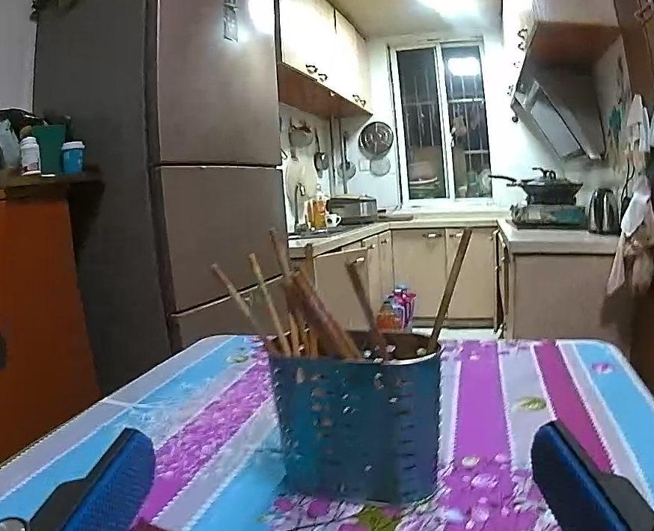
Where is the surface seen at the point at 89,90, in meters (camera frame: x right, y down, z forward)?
(-0.651, -0.494, 1.078)

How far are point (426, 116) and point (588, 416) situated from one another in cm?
349.8

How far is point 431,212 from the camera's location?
3.503 meters

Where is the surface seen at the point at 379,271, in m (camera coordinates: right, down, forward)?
(0.339, 0.040, 2.950)

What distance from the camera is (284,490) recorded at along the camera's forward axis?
1.299ft

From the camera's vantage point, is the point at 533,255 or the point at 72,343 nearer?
the point at 72,343

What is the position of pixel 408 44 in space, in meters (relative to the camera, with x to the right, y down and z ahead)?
(0.662, -1.860, 3.485)

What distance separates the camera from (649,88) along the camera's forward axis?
1.199 meters

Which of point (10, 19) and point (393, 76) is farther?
point (393, 76)

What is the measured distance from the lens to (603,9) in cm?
136.1

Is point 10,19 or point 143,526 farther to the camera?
point 10,19

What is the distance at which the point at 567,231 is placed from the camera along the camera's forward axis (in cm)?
187.7

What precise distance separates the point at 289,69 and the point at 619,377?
2.092 metres

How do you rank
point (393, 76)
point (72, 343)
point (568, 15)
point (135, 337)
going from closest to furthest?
point (72, 343) → point (135, 337) → point (568, 15) → point (393, 76)

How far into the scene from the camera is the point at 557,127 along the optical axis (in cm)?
230.2

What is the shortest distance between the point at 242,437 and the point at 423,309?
293.1 cm

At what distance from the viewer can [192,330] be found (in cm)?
107.1

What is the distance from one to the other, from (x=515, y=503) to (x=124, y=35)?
49.12 inches

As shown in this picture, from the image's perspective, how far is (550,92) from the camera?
2017 mm

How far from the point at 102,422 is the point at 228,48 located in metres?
1.052

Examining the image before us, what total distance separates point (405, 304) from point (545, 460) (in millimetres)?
2976

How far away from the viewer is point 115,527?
3.28 inches

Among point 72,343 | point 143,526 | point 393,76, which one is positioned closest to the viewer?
point 143,526
